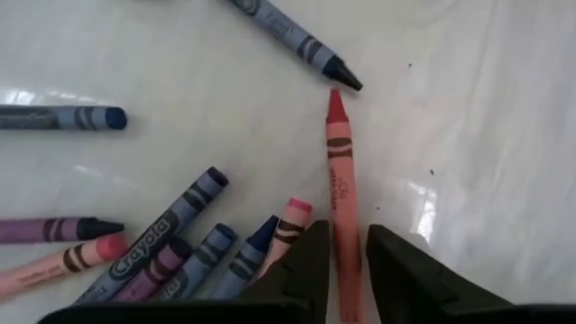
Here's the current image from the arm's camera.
Say the move that gets the fingers lined up with the dark blue crayon at pixel (206, 189). Round it. Spell it out.
five centimetres to the left; two centimetres up
Do we move right or left to line up with the pink crayon at pixel (105, 249)?
left
How far ahead of your fingertips is the red crayon at pixel (337, 123), counting only the way the gripper faces? Round it. Spell it out.
one centimetre
